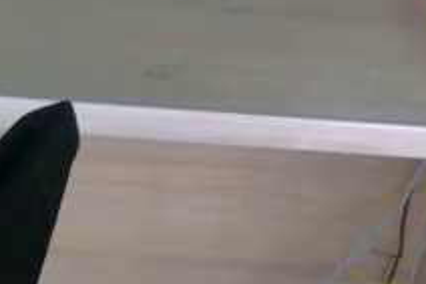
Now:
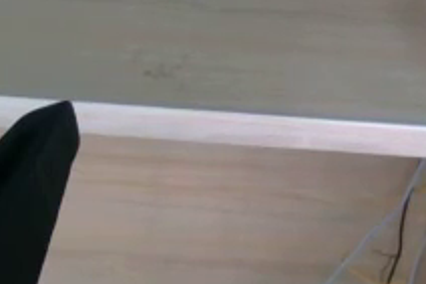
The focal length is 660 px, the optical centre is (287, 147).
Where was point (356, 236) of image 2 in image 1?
[357, 236]
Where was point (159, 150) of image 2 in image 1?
[160, 149]
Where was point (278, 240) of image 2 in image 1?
[278, 240]
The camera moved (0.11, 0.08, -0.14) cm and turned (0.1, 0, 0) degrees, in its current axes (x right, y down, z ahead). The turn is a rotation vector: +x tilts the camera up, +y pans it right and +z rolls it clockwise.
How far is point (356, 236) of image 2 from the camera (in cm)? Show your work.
In image 1: (357, 236)
Lens distortion: small
With the camera's turn undone = (357, 236) rotated by (-0.1, 0, 0) degrees = (357, 237)
Parallax in x = 357 - 356 = 1 px, too small to triangulate
Estimated depth ≈ 99.2 cm
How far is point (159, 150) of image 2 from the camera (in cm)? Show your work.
In image 1: (160, 149)
Lens distortion: small
With the camera's turn undone = (160, 149) rotated by (-0.1, 0, 0) degrees = (160, 150)
Parallax in x = 160 - 159 = 1 px, too small to triangulate
Estimated depth ≈ 91.5 cm
